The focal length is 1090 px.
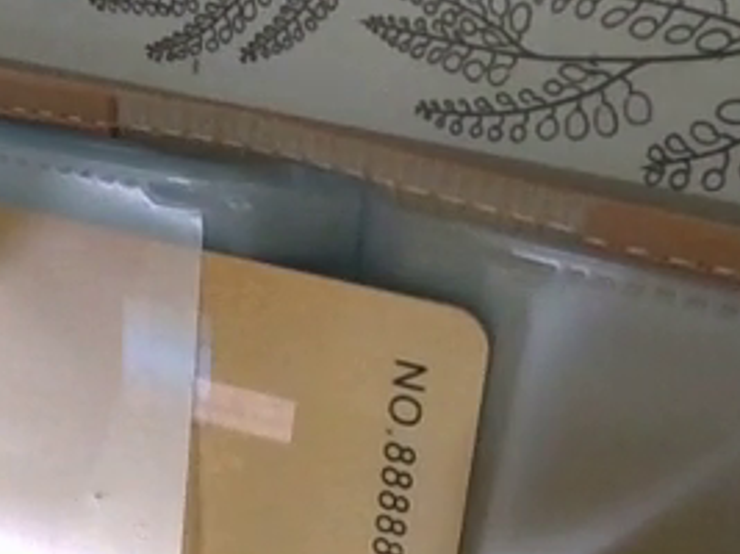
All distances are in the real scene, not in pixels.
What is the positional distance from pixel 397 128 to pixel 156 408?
0.032 m

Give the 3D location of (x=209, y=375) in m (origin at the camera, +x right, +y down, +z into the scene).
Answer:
(-0.014, 0.008, 0.090)

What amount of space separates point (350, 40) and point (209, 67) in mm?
14

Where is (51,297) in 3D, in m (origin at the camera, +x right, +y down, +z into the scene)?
(-0.028, 0.002, 0.094)

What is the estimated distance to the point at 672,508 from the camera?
0.083m

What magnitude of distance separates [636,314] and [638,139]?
1.4cm

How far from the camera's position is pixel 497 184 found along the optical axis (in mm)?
84

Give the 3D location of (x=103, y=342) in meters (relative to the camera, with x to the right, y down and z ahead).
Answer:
(-0.023, 0.006, 0.093)

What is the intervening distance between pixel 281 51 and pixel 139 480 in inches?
1.57

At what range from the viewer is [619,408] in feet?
0.268

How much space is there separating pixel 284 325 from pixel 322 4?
2.6 cm

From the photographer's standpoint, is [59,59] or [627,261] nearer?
[627,261]

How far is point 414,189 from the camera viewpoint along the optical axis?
0.085 meters

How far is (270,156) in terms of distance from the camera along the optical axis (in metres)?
0.091

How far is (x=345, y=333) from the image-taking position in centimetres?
8.5

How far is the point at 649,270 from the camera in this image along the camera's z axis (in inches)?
3.06

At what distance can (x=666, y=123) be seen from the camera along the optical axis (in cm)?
8.2

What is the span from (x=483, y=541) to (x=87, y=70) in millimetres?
55

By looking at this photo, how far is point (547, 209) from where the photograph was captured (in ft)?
0.267
